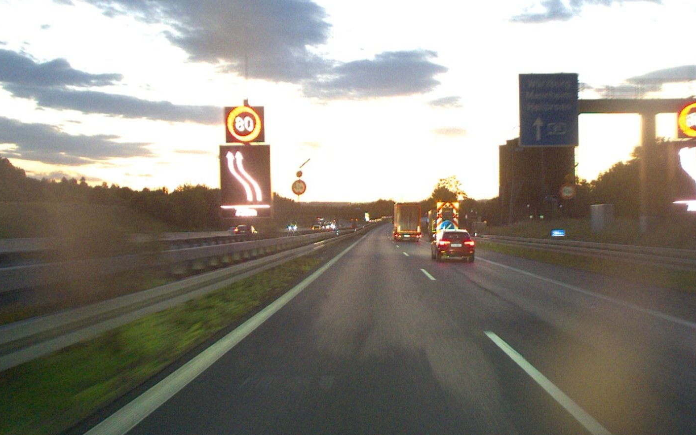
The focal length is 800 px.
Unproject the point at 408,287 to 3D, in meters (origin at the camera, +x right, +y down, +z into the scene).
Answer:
(1.59, 1.74, 20.73)

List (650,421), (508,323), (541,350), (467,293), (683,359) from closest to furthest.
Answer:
(650,421)
(683,359)
(541,350)
(508,323)
(467,293)

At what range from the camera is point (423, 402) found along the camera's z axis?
276 inches

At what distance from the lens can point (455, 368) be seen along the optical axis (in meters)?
8.82

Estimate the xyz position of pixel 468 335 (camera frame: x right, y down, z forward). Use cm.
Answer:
(177, 165, 1157)

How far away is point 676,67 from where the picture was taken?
2718 centimetres

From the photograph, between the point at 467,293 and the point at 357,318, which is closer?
the point at 357,318

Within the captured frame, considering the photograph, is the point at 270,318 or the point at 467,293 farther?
the point at 467,293

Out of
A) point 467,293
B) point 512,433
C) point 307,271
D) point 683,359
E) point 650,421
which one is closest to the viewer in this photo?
point 512,433

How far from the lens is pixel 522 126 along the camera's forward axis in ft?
128

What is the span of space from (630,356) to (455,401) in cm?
358

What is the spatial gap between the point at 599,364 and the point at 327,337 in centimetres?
402

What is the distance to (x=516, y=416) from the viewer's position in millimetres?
6409

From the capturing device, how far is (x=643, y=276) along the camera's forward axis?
24147 mm

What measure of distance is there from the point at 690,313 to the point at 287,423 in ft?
35.1

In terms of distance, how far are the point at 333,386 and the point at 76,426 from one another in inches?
94.7

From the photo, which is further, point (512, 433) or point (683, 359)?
point (683, 359)

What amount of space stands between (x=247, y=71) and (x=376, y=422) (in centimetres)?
2337

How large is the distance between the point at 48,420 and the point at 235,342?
15.0ft

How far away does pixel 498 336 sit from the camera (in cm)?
1144

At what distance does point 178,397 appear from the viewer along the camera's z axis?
284 inches

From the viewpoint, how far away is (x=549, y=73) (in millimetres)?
39058

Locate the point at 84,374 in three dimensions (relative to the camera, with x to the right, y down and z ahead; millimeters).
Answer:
(-2514, 1433, 7777)
